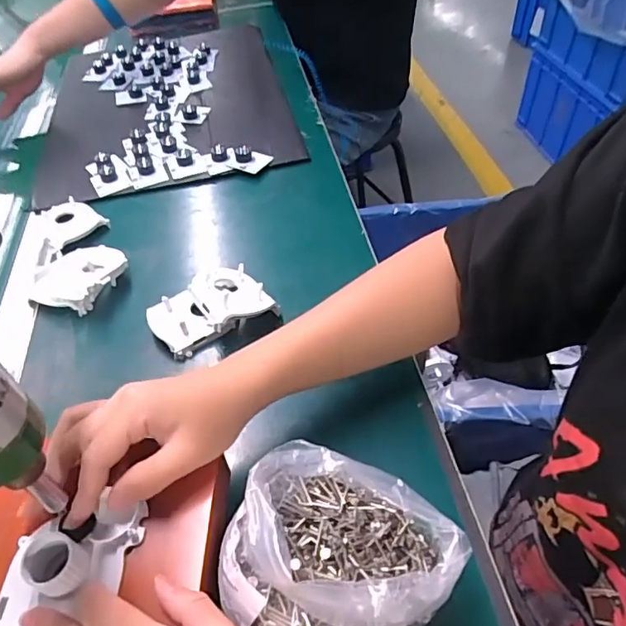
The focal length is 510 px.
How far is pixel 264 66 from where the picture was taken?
80.2cm

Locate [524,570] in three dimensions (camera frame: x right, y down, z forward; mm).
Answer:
(126, 156, 320)

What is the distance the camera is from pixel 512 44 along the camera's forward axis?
2.000 meters

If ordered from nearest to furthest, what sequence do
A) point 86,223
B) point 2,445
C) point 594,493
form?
point 2,445
point 594,493
point 86,223

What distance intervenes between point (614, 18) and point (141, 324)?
136.9 centimetres

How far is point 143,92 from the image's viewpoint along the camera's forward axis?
2.525 ft

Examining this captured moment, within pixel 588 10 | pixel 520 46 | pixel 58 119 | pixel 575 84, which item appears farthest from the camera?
pixel 520 46

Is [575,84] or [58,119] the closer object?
[58,119]

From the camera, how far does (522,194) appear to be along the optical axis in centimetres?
32.8

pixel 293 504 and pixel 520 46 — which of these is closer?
pixel 293 504

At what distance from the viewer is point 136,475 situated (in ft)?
0.900

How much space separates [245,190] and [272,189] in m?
0.033

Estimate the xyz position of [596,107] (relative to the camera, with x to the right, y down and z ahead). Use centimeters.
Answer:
(78.2, -57.3, 152.5)

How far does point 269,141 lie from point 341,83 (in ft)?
2.284

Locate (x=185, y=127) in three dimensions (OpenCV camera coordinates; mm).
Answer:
(-180, -259, 713)

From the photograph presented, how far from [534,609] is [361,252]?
339 millimetres

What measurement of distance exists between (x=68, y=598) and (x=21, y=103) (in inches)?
29.45

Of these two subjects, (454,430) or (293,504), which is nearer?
(293,504)

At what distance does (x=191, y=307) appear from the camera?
1.563 ft

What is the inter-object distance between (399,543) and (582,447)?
107 mm

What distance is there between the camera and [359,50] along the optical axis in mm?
1215

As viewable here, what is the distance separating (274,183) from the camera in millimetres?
622

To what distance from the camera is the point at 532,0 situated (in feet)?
6.167
